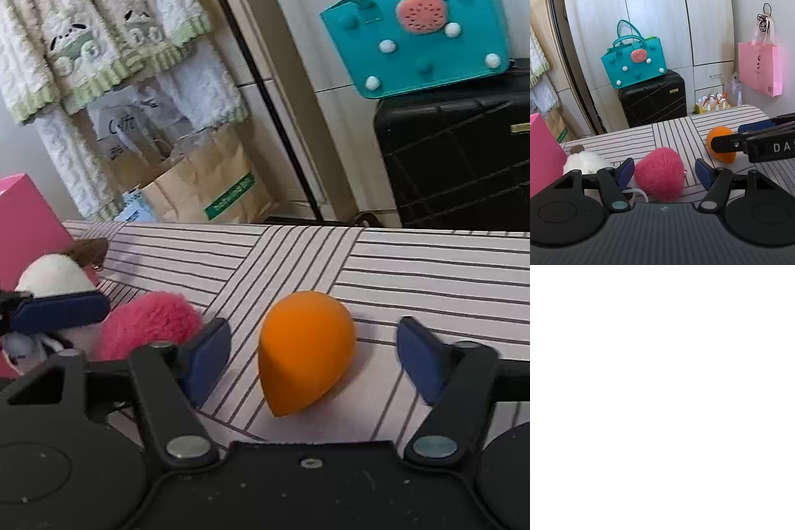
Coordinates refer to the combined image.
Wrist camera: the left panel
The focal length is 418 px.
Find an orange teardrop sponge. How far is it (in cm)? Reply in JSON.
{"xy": [304, 357], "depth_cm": 14.6}
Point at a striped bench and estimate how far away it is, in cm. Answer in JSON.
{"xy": [483, 276], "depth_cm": 17.9}
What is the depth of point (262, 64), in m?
1.074
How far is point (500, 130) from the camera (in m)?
0.612
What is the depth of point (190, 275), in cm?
26.2
